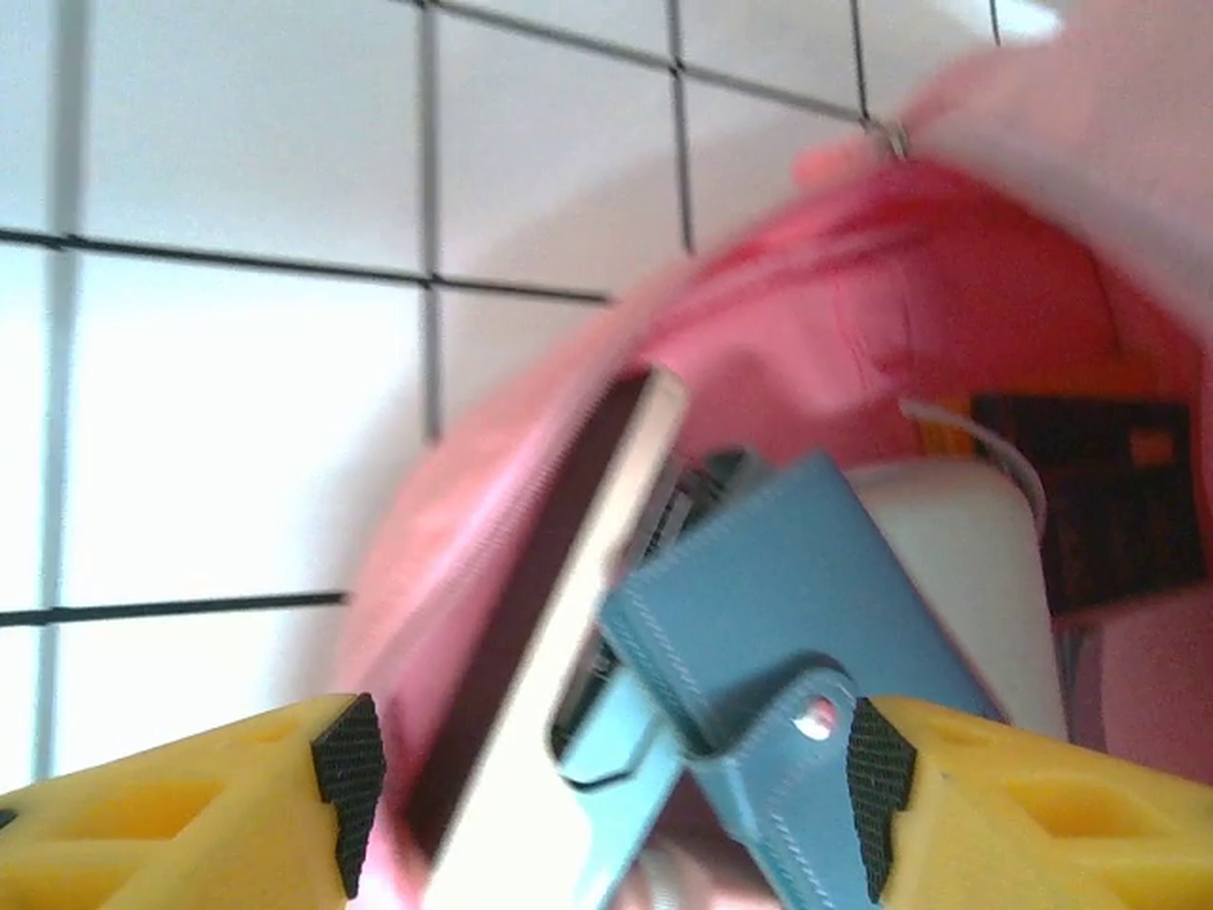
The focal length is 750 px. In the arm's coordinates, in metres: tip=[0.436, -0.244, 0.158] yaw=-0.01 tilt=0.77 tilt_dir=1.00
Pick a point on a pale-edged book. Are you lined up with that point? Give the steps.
Pale-edged book: pixel (552, 626)
Where the gripper would land if it went straight down: (384, 646)
Offset right in the image ≈ 0.029 m
Offset up in the image ≈ 0.008 m
Image right, in the arm's axes = (cos(yaw), sin(yaw)) = (cos(-0.01), sin(-0.01)) = (1.000, -0.010)
Image up, in the arm's axes = (-sin(yaw), cos(yaw)) = (0.010, 1.000)
Move = offset right × image right + offset up × image up = 0.029 × (1.000, -0.010) + 0.008 × (0.010, 1.000) = (0.029, 0.008) m
New position = tip + move = (0.436, -0.244) + (0.029, 0.008) = (0.465, -0.236) m
Distance to move = √(0.029² + 0.008²) = 0.030 m
Lined up (within 0.02 m)? 0.030 ≥ 0.02, so no
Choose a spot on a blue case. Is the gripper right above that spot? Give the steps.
Blue case: pixel (759, 586)
Where the gripper would land if it went straight down: (384, 646)
Offset right in the image ≈ 0.076 m
Offset up in the image ≈ 0.018 m
Image right, in the arm's axes = (cos(yaw), sin(yaw)) = (cos(-0.01), sin(-0.01)) = (1.000, -0.010)
Image up, in the arm's axes = (-sin(yaw), cos(yaw)) = (0.010, 1.000)
Move = offset right × image right + offset up × image up = 0.076 × (1.000, -0.010) + 0.018 × (0.010, 1.000) = (0.076, 0.017) m
New position = tip + move = (0.436, -0.244) + (0.076, 0.017) = (0.512, -0.227) m
Distance to move = √(0.076² + 0.017²) = 0.078 m
Lined up (within 0.02 m)? 0.078 ≥ 0.02, so no
